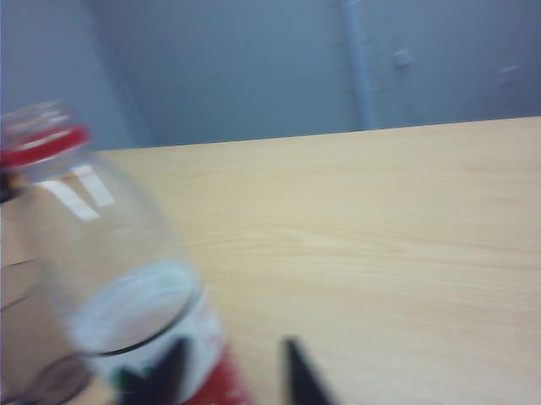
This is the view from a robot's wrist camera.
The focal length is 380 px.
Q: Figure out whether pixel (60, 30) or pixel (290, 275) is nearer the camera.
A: Pixel (290, 275).
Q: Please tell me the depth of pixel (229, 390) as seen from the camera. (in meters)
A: 0.21 m.
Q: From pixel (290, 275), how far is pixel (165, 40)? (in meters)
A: 2.20 m.
